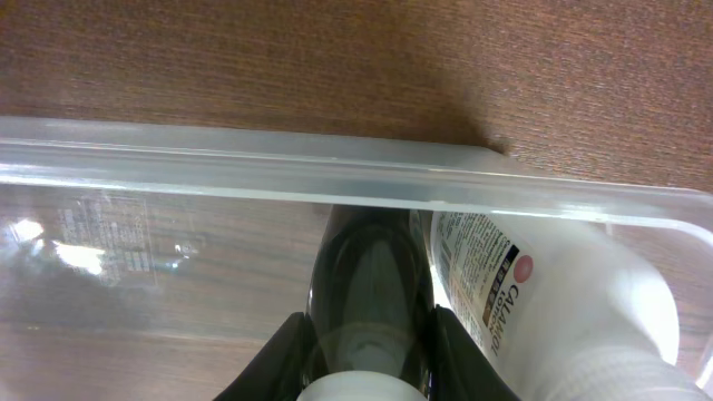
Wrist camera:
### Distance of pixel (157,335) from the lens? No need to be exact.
8 in

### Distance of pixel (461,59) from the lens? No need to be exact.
6 in

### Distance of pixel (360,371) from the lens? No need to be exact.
3 in

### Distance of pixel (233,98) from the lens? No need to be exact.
6 in

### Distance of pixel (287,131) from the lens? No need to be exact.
6 in

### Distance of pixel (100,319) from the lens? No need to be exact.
8 in

